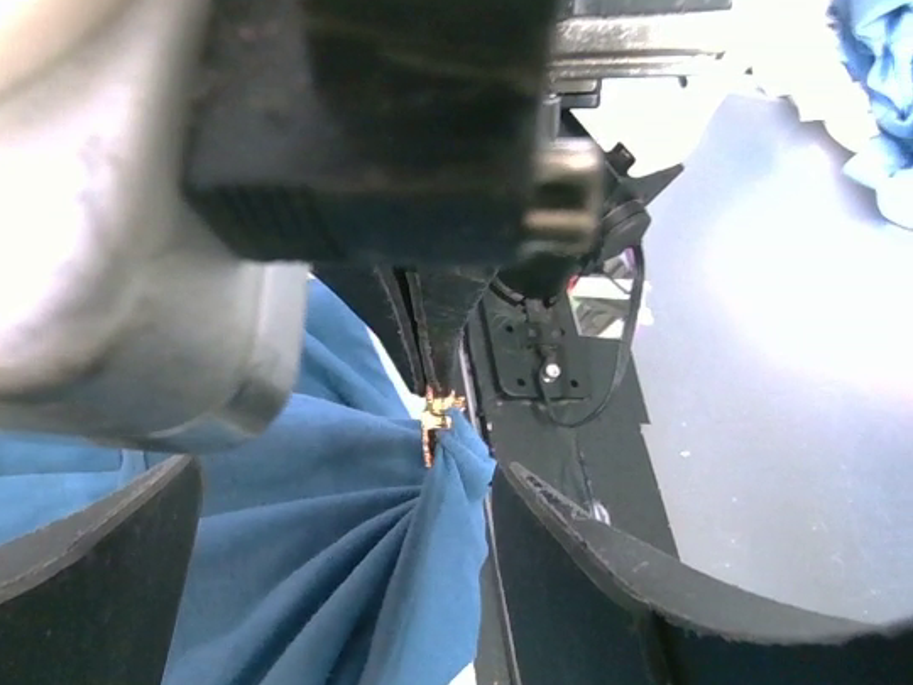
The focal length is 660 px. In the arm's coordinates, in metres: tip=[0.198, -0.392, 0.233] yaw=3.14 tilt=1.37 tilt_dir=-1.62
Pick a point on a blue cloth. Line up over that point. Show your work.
Blue cloth: at (284, 567)
Going straight down, the gripper lands at: (299, 542)
Error right in the image: about -0.004 m
Error up in the image: about -0.007 m
Image right, in the arm's axes = (cos(yaw), sin(yaw)) = (cos(3.14), sin(3.14)) = (-1.000, 0.002)
Image up, in the arm's axes = (-sin(yaw), cos(yaw)) = (-0.002, -1.000)
Move = error right * image right + error up * image up = -0.004 * (-1.000, 0.002) + (-0.007) * (-0.002, -1.000) = (0.004, 0.007) m
Target = tip + move = (0.198, -0.392) + (0.004, 0.007) = (0.202, -0.385) m
Distance to move = sqrt(0.004^2 + 0.007^2) = 0.008 m
Lined up already (within 0.02 m)? 0.008 < 0.02, so yes
